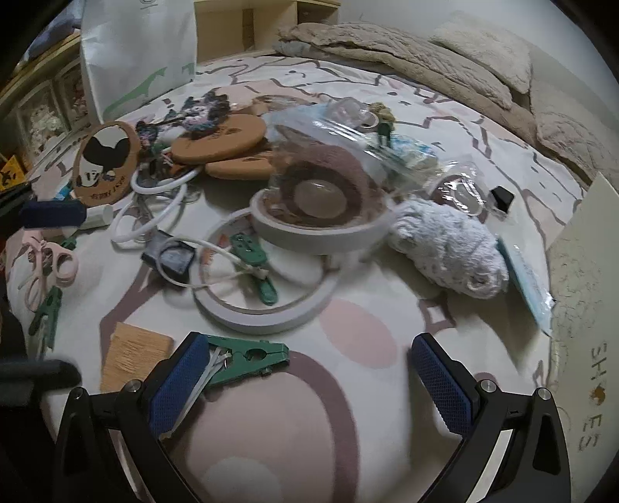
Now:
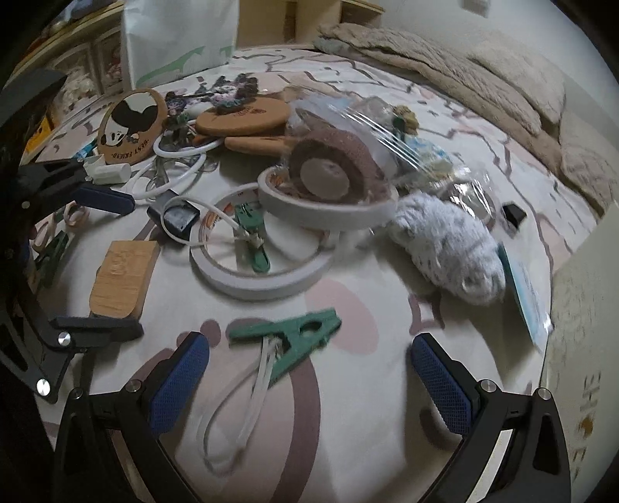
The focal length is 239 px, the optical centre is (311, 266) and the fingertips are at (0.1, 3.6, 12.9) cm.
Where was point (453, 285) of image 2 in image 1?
[458, 285]
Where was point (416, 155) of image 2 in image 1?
[403, 159]
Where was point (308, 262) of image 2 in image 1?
[317, 287]
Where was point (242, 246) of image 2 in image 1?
[247, 280]
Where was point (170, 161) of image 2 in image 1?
[151, 196]
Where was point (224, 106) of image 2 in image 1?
[198, 130]
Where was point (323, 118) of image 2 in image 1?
[308, 135]
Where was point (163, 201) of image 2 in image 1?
[156, 244]
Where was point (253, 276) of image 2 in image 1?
[265, 311]
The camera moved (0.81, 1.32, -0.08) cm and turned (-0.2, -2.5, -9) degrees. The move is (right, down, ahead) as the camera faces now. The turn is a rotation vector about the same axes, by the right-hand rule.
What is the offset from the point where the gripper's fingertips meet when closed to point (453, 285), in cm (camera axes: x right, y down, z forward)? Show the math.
Same point in image 1: (458, 285)
Lens distortion: too large to triangulate
Depth by eye: about 10.9 cm
Right of the camera: about 7.4 cm
Down from the camera: about 1.0 cm
Offset = (right, down, depth) - fingertips = (7.4, 1.0, 10.9) - (0.1, 3.6, 12.9) = (7.3, -2.6, -2.0) cm
Would the fingertips close on that exact spot? no
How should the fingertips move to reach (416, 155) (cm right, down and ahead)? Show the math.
Same point in image 1: (403, 159)
Lens distortion: too large to triangulate
Depth by eye: about 15.3 cm
Right of the camera: about 7.8 cm
Down from the camera: about -8.3 cm
Offset = (right, down, depth) - fingertips = (7.8, -8.3, 15.3) - (0.1, 3.6, 12.9) = (7.7, -11.9, 2.4) cm
Would the fingertips close on that exact spot? no
